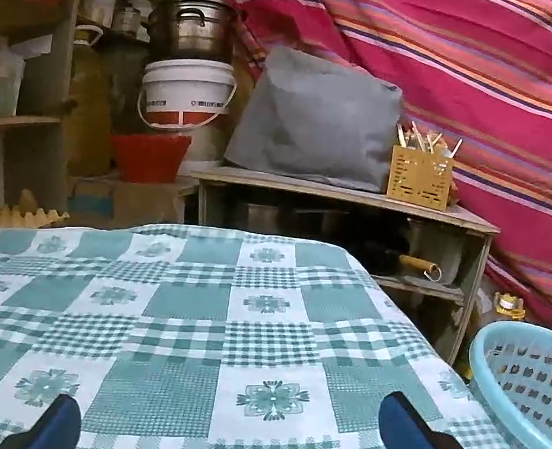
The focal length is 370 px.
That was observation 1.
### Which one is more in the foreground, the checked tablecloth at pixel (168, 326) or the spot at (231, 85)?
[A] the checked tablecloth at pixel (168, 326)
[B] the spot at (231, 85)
[A] the checked tablecloth at pixel (168, 326)

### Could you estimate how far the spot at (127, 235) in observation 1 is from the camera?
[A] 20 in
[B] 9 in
[A] 20 in

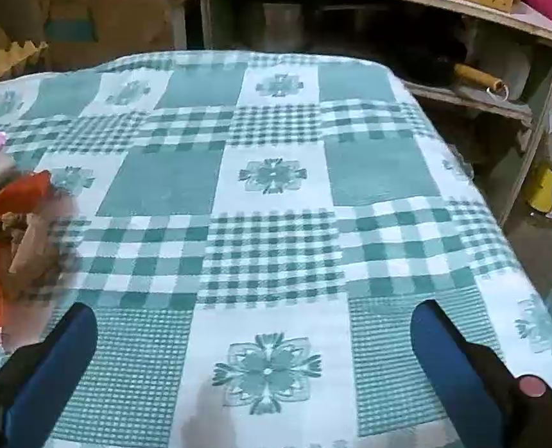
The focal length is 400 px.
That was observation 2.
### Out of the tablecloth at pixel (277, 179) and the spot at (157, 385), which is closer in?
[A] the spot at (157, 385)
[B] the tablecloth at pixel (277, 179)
[A] the spot at (157, 385)

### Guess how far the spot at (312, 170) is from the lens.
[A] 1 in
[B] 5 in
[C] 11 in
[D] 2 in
[C] 11 in

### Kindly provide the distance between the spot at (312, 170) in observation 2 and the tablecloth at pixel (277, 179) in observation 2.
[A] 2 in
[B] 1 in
[B] 1 in

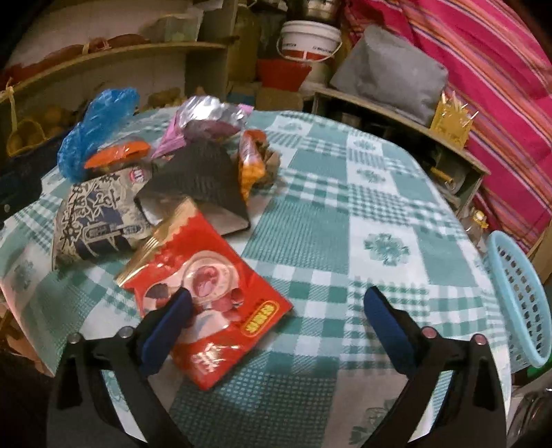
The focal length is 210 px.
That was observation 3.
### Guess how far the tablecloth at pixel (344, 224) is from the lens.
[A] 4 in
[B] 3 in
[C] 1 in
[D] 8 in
[D] 8 in

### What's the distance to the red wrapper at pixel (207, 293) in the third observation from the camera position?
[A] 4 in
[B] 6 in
[A] 4 in

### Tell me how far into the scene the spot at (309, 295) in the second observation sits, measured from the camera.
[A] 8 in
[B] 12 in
[A] 8 in

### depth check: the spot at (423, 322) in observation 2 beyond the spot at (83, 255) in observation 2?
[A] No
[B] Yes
[A] No

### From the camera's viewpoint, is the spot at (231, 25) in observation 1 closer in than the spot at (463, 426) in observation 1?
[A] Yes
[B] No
[B] No

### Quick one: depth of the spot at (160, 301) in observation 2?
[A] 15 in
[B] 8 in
[B] 8 in

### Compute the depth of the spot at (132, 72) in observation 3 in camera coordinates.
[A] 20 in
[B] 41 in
[A] 20 in

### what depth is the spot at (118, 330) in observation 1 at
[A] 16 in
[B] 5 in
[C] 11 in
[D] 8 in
[C] 11 in

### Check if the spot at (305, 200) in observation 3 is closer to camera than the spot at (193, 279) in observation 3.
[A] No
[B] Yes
[A] No

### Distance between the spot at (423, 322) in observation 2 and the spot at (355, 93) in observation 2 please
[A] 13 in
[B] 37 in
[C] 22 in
[A] 13 in

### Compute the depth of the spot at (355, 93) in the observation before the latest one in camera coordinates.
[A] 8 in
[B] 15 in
[B] 15 in

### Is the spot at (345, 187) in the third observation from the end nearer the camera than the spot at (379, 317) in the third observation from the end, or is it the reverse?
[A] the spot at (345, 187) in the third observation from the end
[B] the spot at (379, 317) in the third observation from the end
[B] the spot at (379, 317) in the third observation from the end

